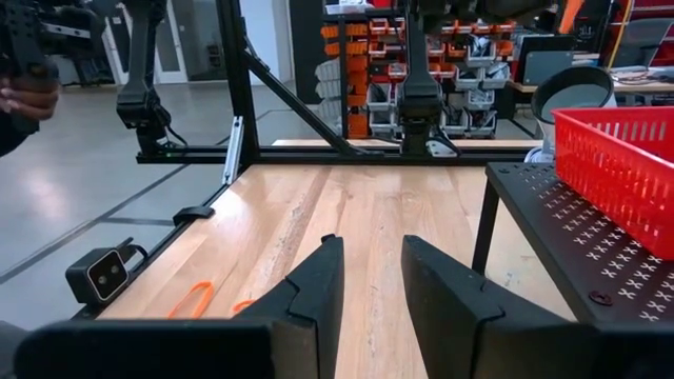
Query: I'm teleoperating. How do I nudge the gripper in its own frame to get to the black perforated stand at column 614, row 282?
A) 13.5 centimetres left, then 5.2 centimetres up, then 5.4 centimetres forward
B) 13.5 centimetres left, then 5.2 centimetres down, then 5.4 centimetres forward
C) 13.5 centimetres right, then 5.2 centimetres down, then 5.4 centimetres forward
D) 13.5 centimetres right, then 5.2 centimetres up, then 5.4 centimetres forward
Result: C
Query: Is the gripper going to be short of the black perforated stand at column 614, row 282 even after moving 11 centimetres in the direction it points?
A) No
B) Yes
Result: A
